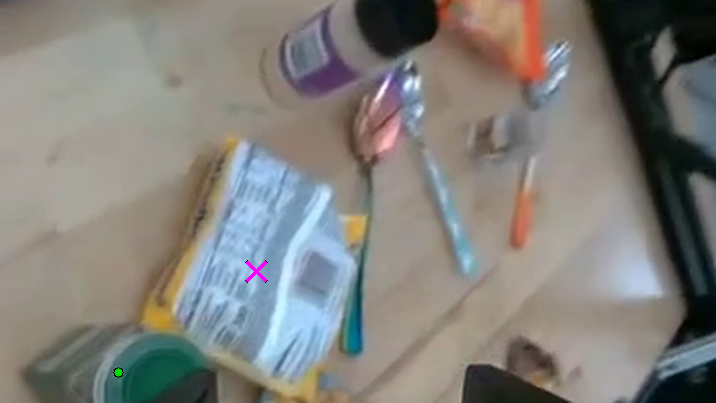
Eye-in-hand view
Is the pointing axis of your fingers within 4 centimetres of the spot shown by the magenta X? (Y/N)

N

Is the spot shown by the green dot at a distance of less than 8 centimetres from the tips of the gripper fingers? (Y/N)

N

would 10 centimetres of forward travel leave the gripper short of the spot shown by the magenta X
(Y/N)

Y

